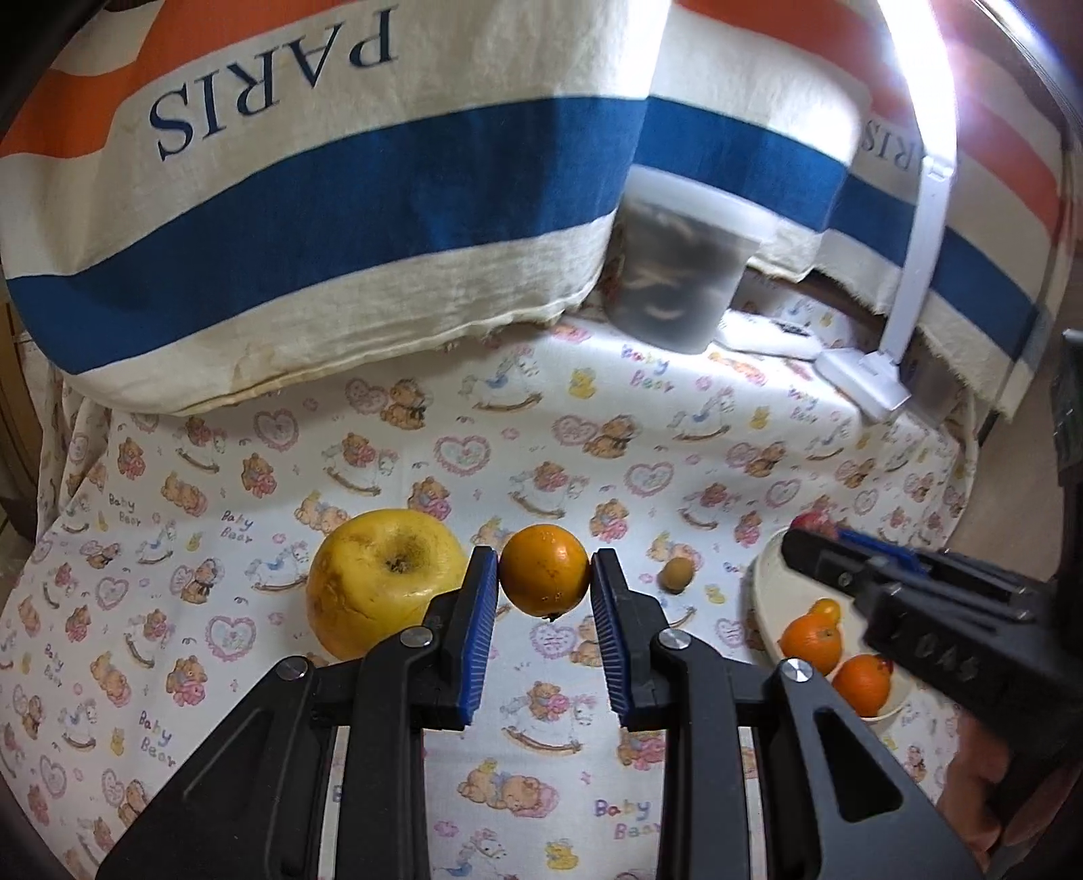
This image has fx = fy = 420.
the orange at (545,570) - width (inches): 1.1
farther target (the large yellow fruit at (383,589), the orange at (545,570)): large yellow fruit
